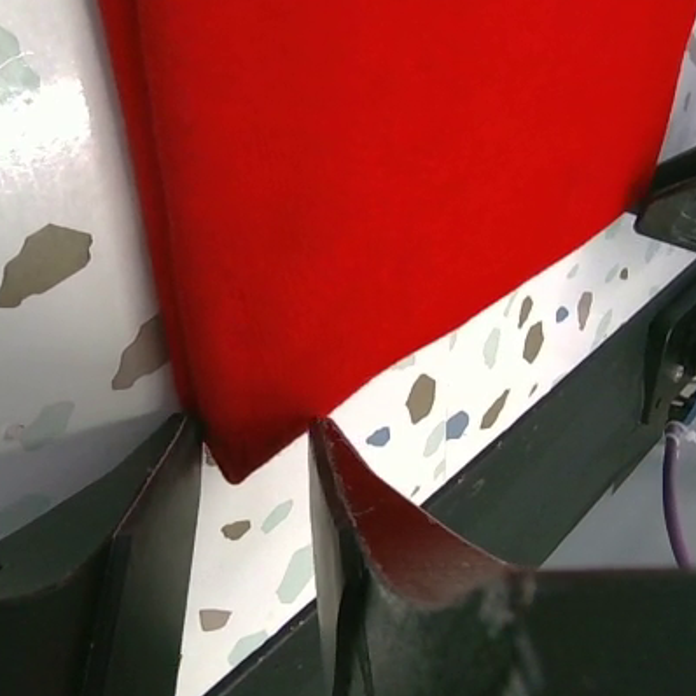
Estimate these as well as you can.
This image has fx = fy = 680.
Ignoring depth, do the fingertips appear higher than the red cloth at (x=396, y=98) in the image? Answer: No.
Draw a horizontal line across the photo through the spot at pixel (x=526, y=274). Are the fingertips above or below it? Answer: Below.
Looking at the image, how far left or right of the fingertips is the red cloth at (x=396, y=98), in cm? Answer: Right 3 centimetres.
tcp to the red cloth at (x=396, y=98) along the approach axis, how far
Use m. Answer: ~0.06 metres.
